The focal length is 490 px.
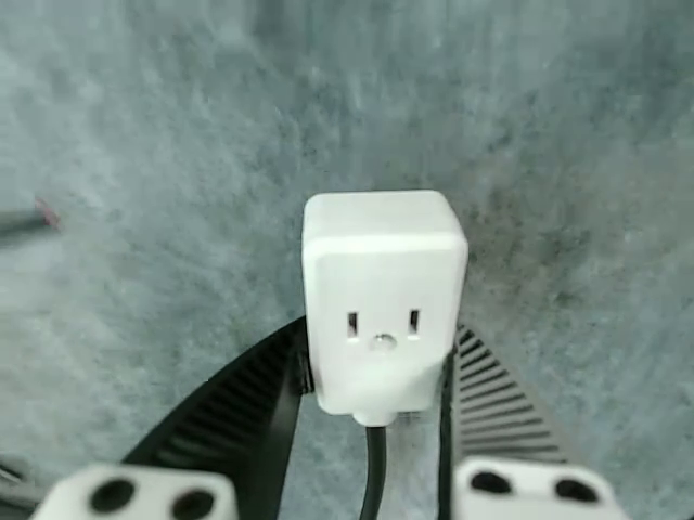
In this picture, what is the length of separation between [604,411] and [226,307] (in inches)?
4.43

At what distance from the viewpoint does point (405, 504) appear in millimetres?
160

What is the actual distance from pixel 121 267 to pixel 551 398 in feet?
0.40

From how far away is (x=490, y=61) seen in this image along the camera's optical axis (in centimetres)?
10.0

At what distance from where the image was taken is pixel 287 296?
0.410 feet

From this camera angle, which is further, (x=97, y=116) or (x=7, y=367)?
(x=7, y=367)

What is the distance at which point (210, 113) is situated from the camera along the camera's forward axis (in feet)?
0.34

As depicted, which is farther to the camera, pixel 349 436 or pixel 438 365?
pixel 349 436

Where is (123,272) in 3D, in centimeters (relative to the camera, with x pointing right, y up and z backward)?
(-5.5, -0.3, -12.1)

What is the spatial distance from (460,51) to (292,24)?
0.112 ft

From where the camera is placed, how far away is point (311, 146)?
0.11 m

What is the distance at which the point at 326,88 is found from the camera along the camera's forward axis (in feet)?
0.34

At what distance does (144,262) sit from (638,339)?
130 mm

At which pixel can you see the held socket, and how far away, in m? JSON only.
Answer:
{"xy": [382, 272], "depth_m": 0.093}

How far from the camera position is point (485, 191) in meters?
0.11

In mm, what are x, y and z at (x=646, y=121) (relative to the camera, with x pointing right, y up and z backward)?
(65, 30, -107)

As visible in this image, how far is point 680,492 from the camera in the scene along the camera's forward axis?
160 millimetres
